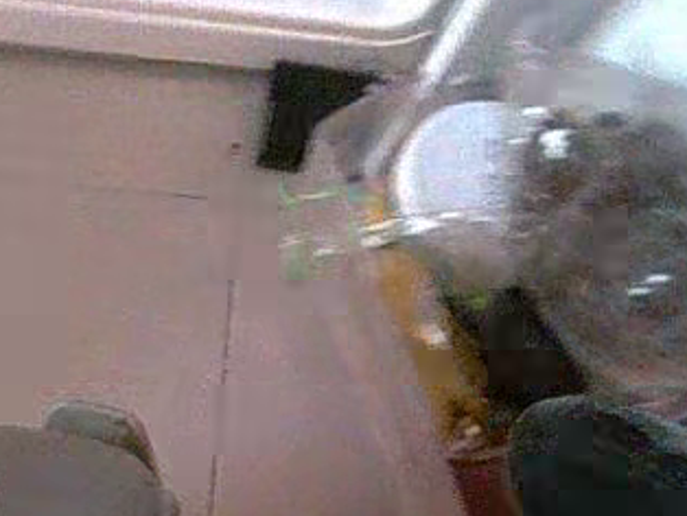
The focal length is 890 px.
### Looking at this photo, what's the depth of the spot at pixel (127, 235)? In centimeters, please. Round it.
57 centimeters

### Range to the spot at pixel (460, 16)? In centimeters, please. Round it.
38 centimeters

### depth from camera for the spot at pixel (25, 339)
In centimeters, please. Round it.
55 centimeters

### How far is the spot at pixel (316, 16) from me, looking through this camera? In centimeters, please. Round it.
52 centimeters

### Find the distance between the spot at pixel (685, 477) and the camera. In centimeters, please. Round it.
8 centimeters

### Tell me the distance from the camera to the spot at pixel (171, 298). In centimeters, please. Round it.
57 centimeters

